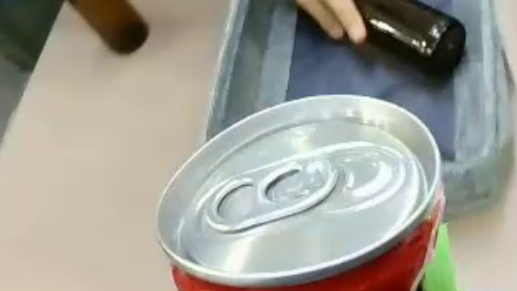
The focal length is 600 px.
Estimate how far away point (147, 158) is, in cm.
58.7
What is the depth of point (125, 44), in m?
0.663
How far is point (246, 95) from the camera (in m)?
0.534
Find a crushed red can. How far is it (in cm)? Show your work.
Pixel: (301, 218)
Endpoints: (173, 273), (441, 207)
Size in pixels = √((441 - 173)² + (273 - 207)²) = 276 px
Real size ≈ 4.8 cm
Depth = focal length × real size / size in pixels = 600 × 4.8 / 276 = 10.4 cm
